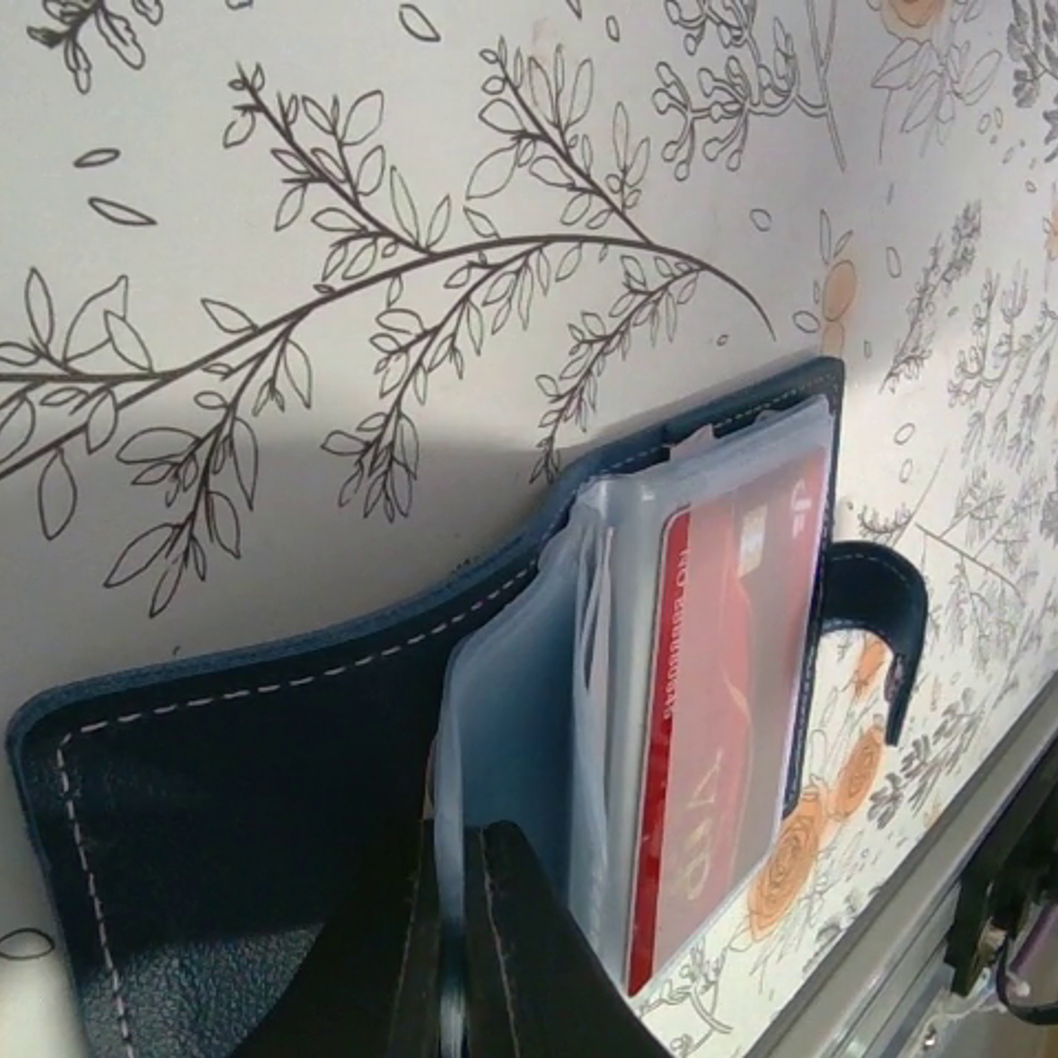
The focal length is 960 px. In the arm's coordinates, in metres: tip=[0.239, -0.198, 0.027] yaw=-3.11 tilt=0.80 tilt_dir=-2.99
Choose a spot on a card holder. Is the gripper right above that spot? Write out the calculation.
Card holder: at (221, 770)
Going straight down, the gripper lands at: (346, 801)
Gap right in the picture ≈ -0.015 m
Gap up in the picture ≈ 0.010 m
Picture right, in the arm's axes = (cos(yaw), sin(yaw)) = (cos(-3.11), sin(-3.11)) = (-1.000, -0.032)
Picture up, in the arm's axes = (-sin(yaw), cos(yaw)) = (0.032, -1.000)
Move = gap right × picture right + gap up × picture up = -0.015 × (-1.000, -0.032) + 0.010 × (0.032, -1.000) = (0.015, -0.010) m
New position = tip + move = (0.239, -0.198) + (0.015, -0.010) = (0.254, -0.208) m
Length of the move = √(0.015² + (-0.010)²) = 0.018 m
Lined up (within 0.02 m)? 0.018 < 0.02, so yes
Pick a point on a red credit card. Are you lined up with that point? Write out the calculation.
Red credit card: at (739, 538)
Going straight down, the gripper lands at: (346, 801)
Gap right in the picture ≈ 0.072 m
Gap up in the picture ≈ 0.013 m
Picture right, in the arm's axes = (cos(yaw), sin(yaw)) = (cos(-3.11), sin(-3.11)) = (-1.000, -0.032)
Picture up, in the arm's axes = (-sin(yaw), cos(yaw)) = (0.032, -1.000)
Move = gap right × picture right + gap up × picture up = 0.072 × (-1.000, -0.032) + 0.013 × (0.032, -1.000) = (-0.072, -0.015) m
New position = tip + move = (0.239, -0.198) + (-0.072, -0.015) = (0.167, -0.213) m
Length of the move = √((-0.072)² + (-0.015)²) = 0.074 m
Lined up (within 0.02 m)? 0.074 ≥ 0.02, so no
